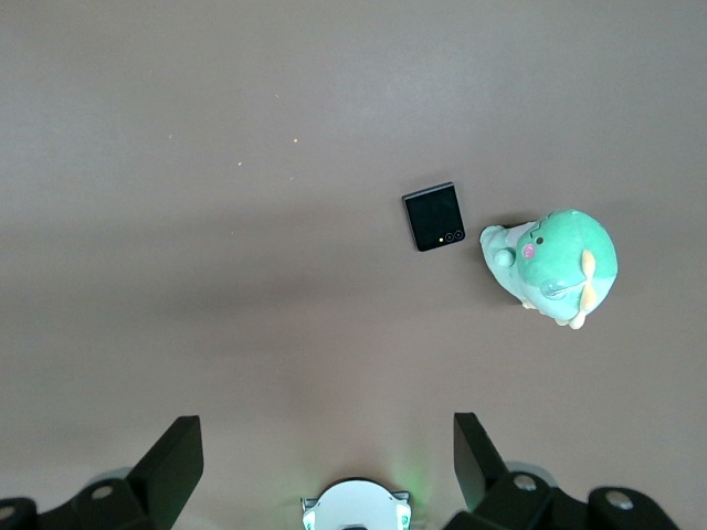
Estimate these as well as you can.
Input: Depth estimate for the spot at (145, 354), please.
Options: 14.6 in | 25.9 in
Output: 25.9 in
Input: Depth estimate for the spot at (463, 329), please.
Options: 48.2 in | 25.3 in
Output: 25.3 in
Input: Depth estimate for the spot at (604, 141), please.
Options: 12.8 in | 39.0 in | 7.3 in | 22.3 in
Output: 22.3 in
